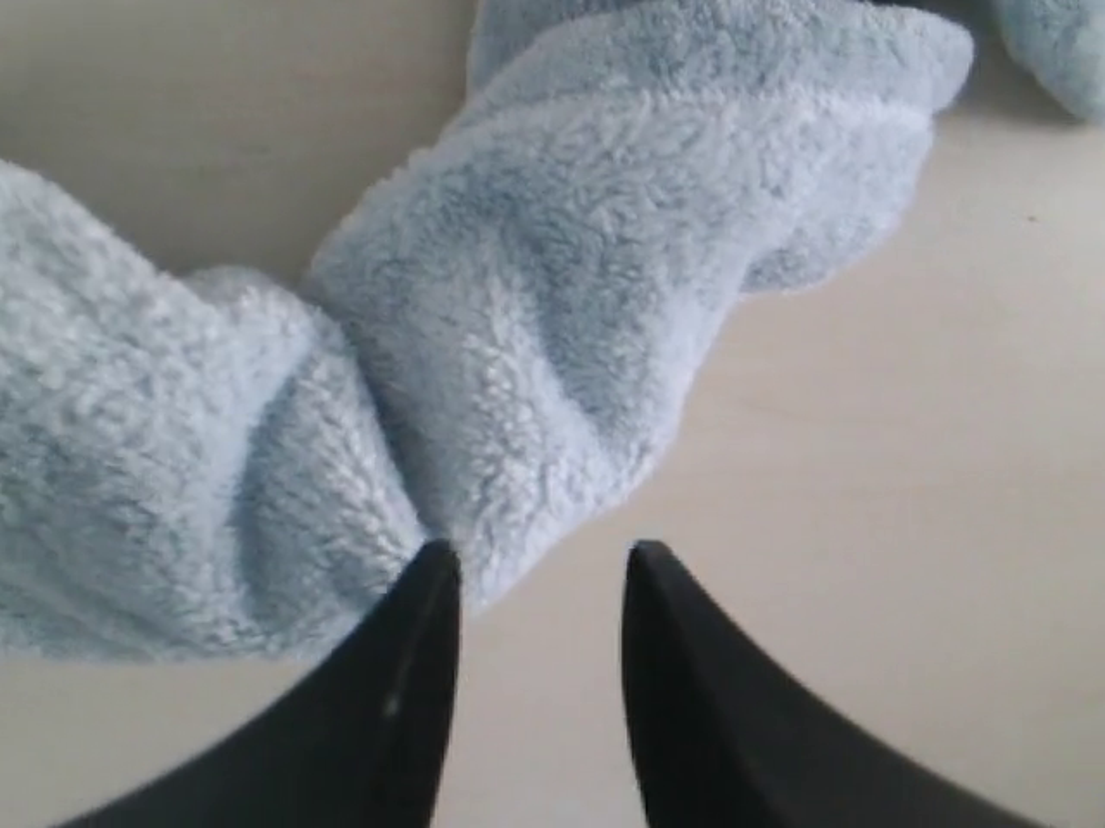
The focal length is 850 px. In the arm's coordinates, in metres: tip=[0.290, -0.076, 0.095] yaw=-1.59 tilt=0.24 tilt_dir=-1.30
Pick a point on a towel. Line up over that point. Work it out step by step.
Towel: at (570, 294)
Spot straight below the gripper: (494, 486)
Error right in the image ≈ 0.015 m
Error up in the image ≈ 0.035 m
Image right, in the arm's axes = (cos(yaw), sin(yaw)) = (cos(-1.59), sin(-1.59)) = (-0.019, -1.000)
Image up, in the arm's axes = (-sin(yaw), cos(yaw)) = (1.000, -0.019)
Move = error right * image right + error up * image up = 0.015 * (-0.019, -1.000) + 0.035 * (1.000, -0.019) = (0.035, -0.016) m
New position = tip + move = (0.290, -0.076) + (0.035, -0.016) = (0.325, -0.092) m
Length of the move = sqrt(0.035^2 + (-0.016)^2) = 0.038 m
Already lined up (within 0.02 m)? 0.038 >= 0.02, so no
